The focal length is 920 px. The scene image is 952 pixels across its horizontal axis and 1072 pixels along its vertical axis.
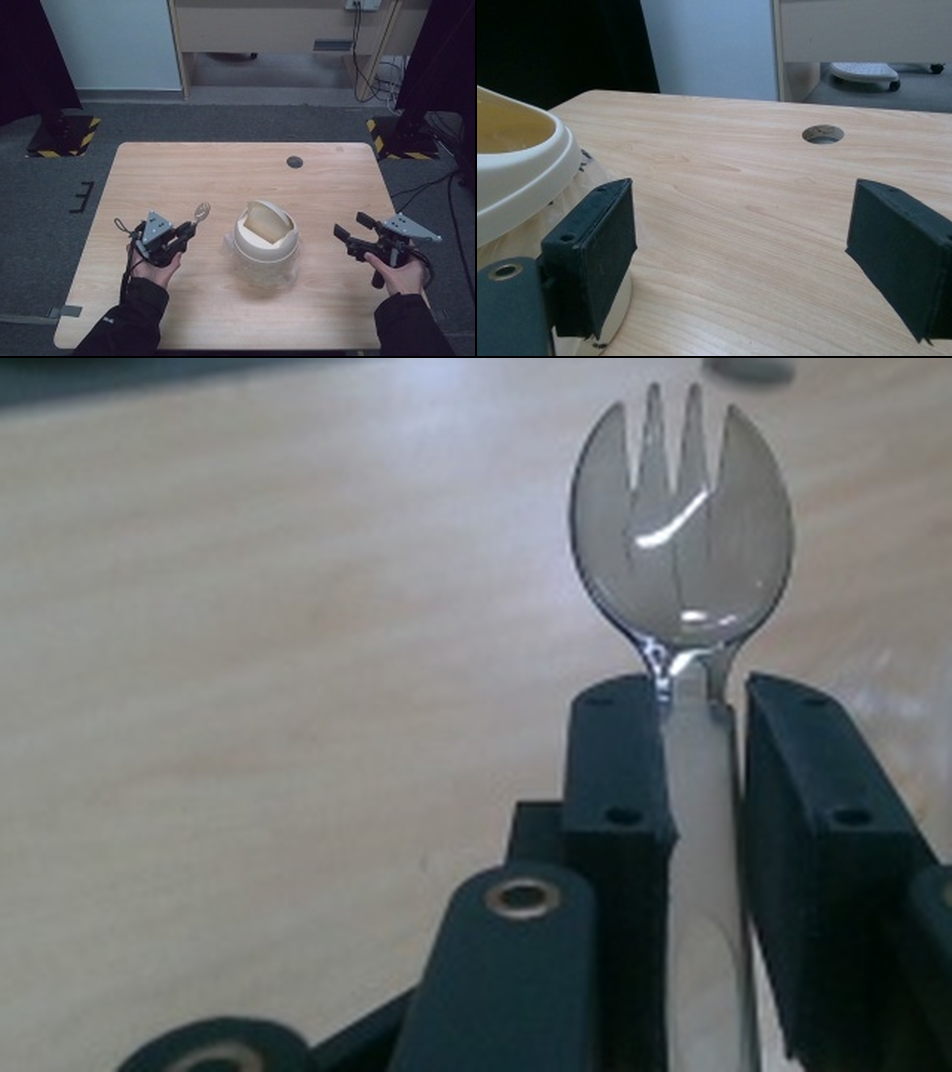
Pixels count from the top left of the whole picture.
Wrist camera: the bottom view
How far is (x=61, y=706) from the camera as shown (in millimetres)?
286

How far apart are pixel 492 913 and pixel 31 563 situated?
315 mm

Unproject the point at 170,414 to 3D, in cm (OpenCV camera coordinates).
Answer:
(-12.9, -12.9, 41.4)

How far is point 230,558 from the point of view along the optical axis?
13.30 inches

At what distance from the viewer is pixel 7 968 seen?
0.225 meters

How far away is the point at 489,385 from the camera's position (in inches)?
17.27

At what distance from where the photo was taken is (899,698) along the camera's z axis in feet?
0.844

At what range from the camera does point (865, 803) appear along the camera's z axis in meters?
0.074

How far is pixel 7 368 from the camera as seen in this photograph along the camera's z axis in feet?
5.781

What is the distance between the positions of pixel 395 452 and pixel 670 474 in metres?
0.287

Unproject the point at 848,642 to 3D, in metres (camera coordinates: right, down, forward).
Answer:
(0.128, -0.025, 0.300)

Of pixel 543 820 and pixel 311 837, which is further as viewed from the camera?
pixel 311 837

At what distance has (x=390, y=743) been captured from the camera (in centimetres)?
27.2

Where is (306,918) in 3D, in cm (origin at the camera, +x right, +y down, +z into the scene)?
(-4.0, 4.9, 23.1)

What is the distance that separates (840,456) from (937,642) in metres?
0.131

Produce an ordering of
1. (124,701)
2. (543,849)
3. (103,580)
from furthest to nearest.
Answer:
(103,580), (124,701), (543,849)

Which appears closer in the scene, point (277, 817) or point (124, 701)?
point (277, 817)

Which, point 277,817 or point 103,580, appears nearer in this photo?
point 277,817

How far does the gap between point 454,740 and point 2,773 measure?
12.1cm

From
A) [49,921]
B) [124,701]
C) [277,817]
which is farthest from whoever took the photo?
[124,701]

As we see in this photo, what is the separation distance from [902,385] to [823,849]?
459 mm

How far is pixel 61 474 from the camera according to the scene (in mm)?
379
